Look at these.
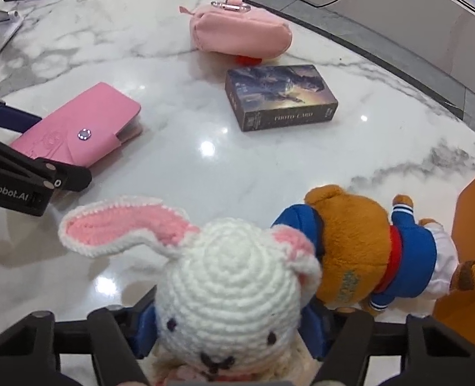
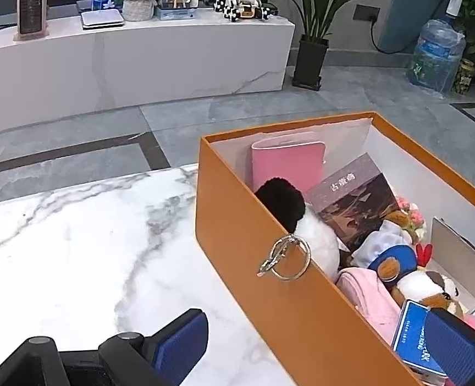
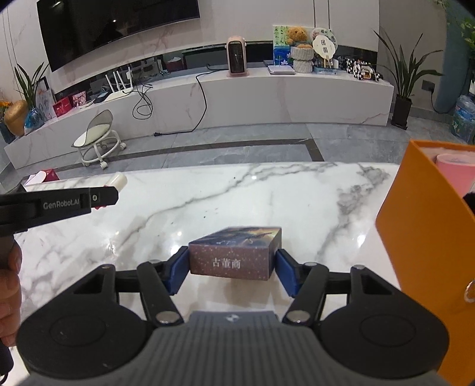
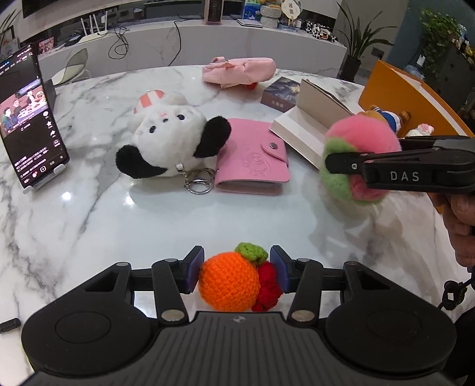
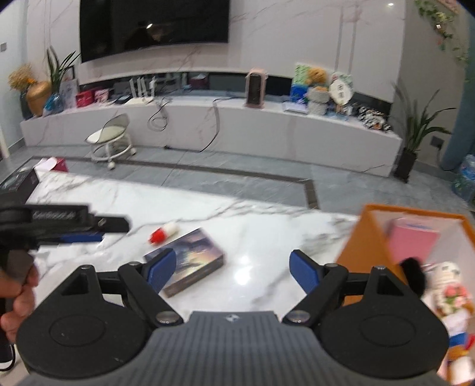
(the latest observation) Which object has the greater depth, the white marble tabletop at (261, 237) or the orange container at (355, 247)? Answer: the white marble tabletop
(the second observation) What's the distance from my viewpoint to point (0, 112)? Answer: approx. 123.8 centimetres
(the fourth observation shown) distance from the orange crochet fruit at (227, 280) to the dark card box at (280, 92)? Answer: approx. 30.6 centimetres
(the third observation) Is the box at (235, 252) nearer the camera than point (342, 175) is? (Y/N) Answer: Y
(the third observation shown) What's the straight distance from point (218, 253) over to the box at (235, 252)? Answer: approx. 1.0 centimetres
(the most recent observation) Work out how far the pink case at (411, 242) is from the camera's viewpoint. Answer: approx. 19.7 centimetres
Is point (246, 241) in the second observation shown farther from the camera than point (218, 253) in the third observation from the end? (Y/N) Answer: Y
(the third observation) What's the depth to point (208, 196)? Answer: approx. 29.6 centimetres
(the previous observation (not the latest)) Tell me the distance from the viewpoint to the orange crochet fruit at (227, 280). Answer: approx. 11.6 centimetres
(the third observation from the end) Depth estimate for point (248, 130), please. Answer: approx. 125.2 centimetres
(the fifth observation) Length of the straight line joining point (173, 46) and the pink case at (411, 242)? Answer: approx. 164.9 centimetres
